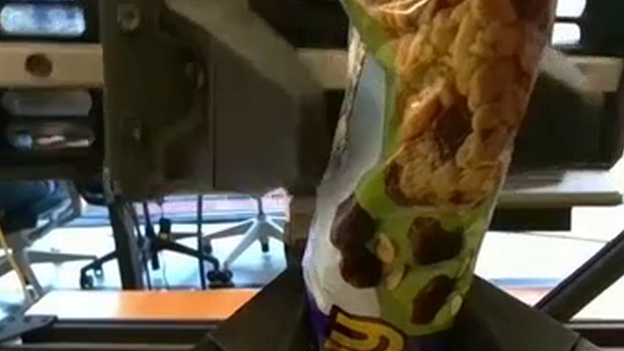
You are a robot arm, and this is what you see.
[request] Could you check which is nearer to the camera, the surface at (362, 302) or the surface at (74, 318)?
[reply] the surface at (362, 302)
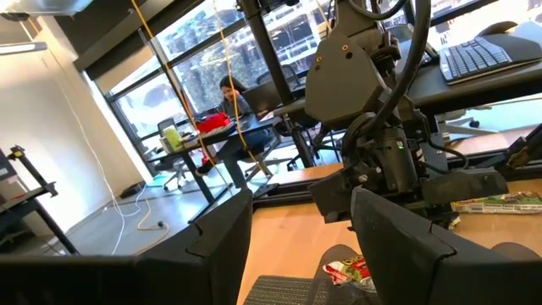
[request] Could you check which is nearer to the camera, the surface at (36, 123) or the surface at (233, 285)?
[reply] the surface at (233, 285)
